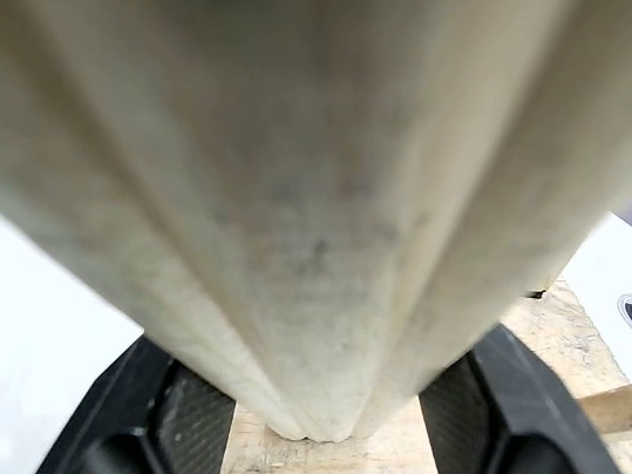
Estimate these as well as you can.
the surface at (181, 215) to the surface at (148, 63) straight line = 1.4 centimetres
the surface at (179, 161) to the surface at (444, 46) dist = 2.5 centimetres
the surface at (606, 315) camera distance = 24.5 centimetres
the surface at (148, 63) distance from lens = 2.9 centimetres
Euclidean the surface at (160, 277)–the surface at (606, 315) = 30.8 centimetres
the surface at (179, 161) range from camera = 3.4 centimetres
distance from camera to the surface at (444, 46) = 2.8 centimetres
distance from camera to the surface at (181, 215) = 3.8 centimetres
